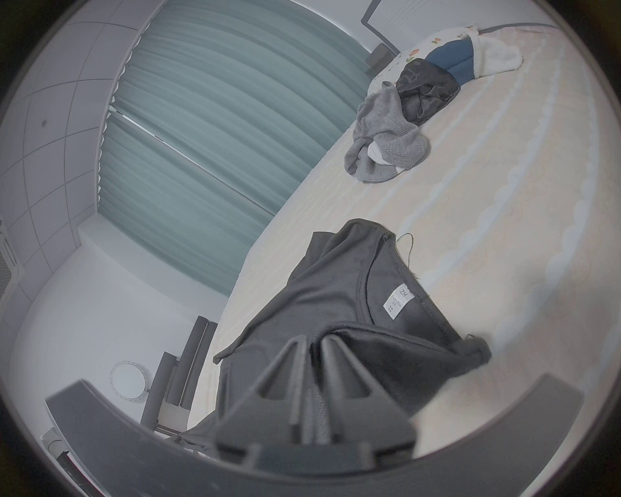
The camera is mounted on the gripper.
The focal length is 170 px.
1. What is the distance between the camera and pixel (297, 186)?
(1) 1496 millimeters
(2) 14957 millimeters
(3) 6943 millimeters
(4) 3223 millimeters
1
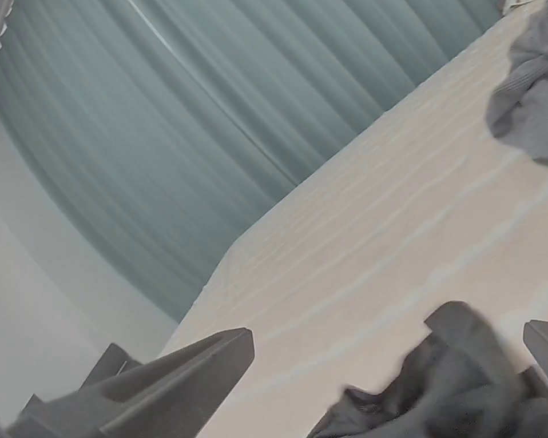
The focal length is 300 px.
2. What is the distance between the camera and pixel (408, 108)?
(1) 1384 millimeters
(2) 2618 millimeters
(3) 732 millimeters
3
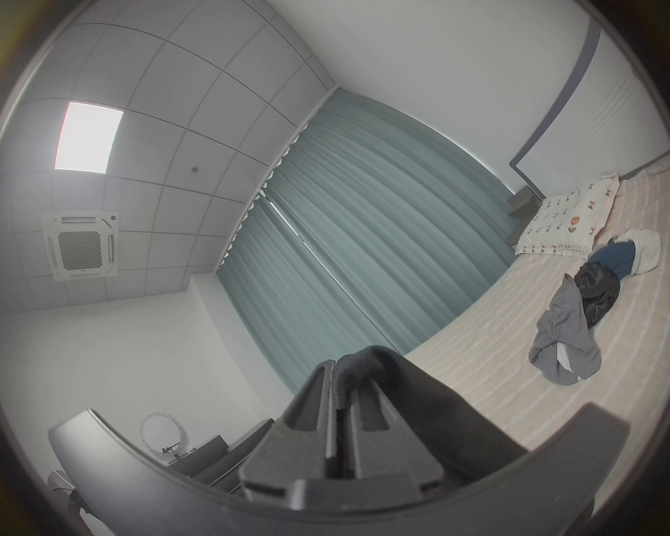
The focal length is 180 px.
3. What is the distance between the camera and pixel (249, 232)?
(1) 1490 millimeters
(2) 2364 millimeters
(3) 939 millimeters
2
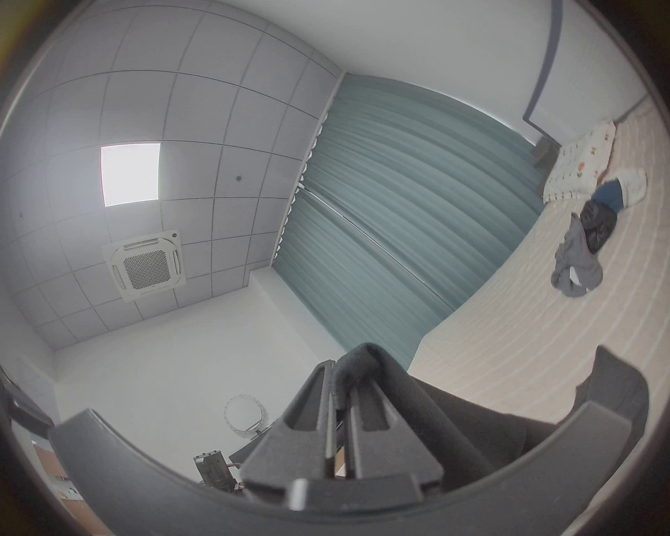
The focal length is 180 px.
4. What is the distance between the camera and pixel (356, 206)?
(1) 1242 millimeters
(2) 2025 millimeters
2
